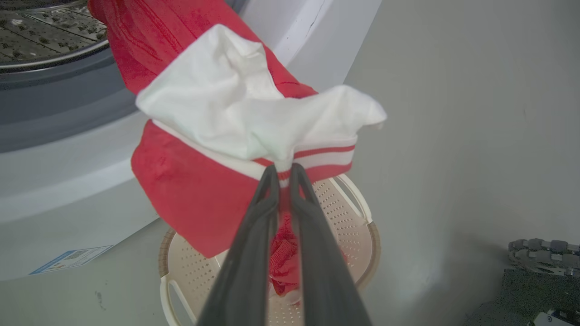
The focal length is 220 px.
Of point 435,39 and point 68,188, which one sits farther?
point 435,39

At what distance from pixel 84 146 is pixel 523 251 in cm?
71.1

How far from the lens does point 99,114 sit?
0.201 m

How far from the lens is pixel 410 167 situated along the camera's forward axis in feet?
1.712

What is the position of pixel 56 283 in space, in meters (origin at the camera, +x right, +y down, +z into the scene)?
(-0.479, 0.266, 0.438)

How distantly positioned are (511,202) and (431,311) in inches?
12.25

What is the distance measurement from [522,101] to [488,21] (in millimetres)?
288

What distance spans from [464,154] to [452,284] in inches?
11.54

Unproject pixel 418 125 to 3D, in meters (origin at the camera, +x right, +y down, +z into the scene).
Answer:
(0.325, -0.075, 0.555)

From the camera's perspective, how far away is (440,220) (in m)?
0.485

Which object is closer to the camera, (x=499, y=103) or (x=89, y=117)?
(x=89, y=117)

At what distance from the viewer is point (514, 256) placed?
0.433m

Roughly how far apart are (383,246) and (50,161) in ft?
1.766

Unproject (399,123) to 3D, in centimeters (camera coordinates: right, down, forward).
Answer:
(27.9, -8.0, 55.8)

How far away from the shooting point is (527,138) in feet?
1.768

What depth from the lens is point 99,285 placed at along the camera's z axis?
0.442 metres

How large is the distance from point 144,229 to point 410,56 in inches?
31.34

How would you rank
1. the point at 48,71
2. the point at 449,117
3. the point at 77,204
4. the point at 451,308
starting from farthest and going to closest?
the point at 449,117 → the point at 451,308 → the point at 77,204 → the point at 48,71

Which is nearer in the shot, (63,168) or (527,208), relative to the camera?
(63,168)

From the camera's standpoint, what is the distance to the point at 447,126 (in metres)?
0.552

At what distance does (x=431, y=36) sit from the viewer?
647 millimetres

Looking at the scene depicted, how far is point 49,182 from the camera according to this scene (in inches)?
8.72

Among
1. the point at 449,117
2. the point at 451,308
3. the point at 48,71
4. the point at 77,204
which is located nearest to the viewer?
the point at 48,71
